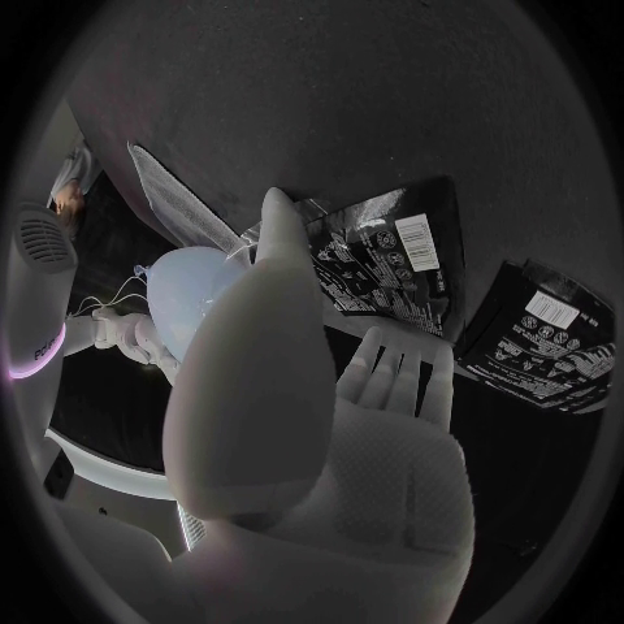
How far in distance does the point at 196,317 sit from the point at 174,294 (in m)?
0.043

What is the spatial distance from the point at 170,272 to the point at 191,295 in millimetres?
46

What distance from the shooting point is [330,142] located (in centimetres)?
6.4

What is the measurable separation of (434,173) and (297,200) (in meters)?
0.080

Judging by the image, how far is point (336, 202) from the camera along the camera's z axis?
0.305ft

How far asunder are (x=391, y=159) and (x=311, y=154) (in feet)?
0.126

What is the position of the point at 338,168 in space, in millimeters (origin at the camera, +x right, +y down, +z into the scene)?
(12, -56, 74)

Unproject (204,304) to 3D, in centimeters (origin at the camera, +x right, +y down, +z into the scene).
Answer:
(-14.6, -0.8, 20.7)

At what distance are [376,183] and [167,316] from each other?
275 mm

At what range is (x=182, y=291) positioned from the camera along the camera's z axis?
0.199 meters

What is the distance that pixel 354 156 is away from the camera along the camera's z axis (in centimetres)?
6.5

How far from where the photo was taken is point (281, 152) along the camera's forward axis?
7.8 centimetres

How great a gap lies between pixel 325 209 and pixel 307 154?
35mm

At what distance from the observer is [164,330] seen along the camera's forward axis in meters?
0.204

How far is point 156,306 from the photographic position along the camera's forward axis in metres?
0.195

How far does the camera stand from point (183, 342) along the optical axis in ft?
0.686

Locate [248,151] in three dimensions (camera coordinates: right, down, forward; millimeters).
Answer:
(-39, -76, 83)

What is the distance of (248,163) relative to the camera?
91 mm
